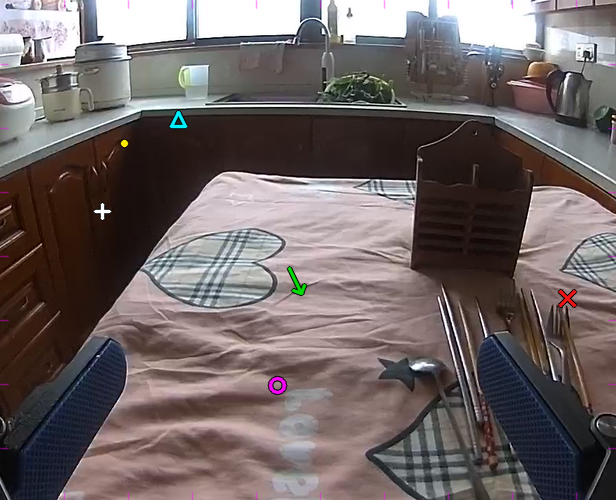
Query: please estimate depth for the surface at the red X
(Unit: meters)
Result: 0.450
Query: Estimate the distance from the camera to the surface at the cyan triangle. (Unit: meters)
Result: 1.578
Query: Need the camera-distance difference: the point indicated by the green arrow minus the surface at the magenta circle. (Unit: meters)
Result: 0.126
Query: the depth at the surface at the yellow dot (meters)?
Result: 1.488
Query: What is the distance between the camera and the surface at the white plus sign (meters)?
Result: 1.381
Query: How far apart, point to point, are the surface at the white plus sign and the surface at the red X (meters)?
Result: 1.412
